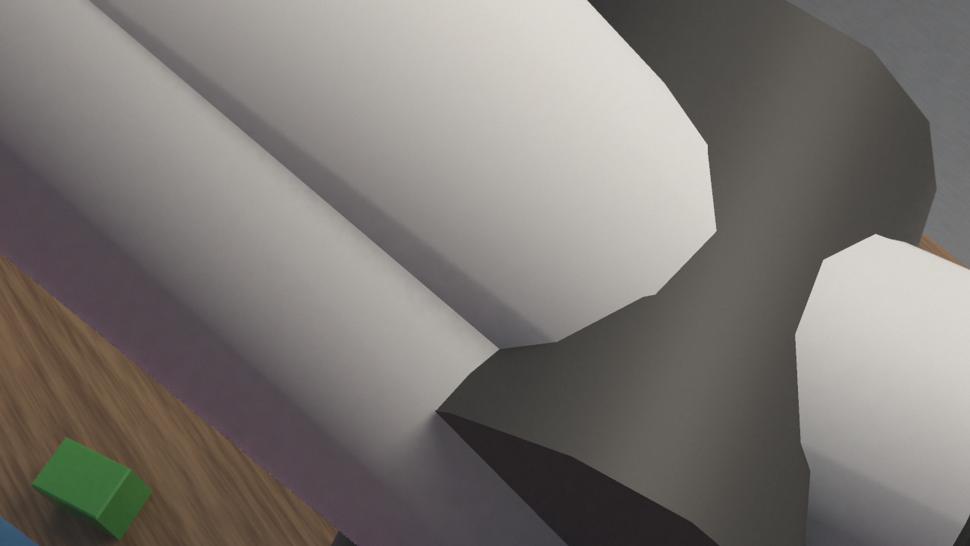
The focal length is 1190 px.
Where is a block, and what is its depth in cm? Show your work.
Pixel: (92, 487)
Opposite edges: (46, 463), (138, 511)
Size in pixels = √((138 - 46)² + (511 - 463)²) = 104 px
True size ≈ 4.2 cm
Depth = focal length · true size / size in pixels = 1190 · 4.2 / 104 = 48.1 cm
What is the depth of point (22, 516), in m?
0.502
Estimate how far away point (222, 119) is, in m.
0.160
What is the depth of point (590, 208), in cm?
19.1
